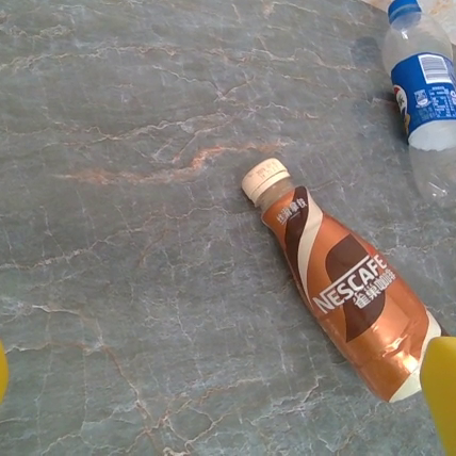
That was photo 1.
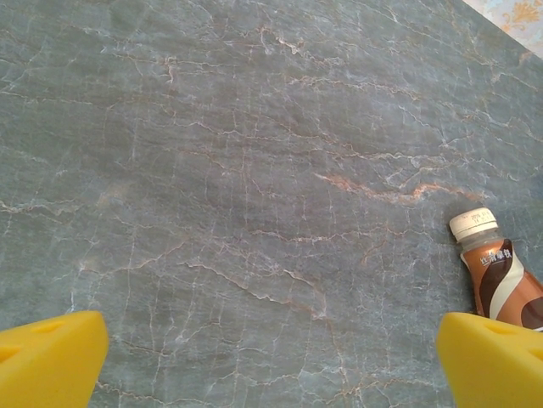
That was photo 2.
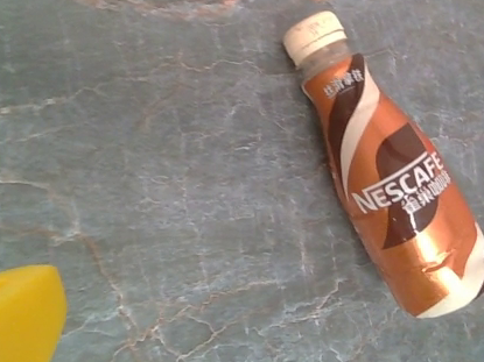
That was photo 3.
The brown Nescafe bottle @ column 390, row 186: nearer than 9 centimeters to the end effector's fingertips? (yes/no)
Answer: No.
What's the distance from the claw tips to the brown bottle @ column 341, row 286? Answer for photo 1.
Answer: The gap is 17.0 centimeters.
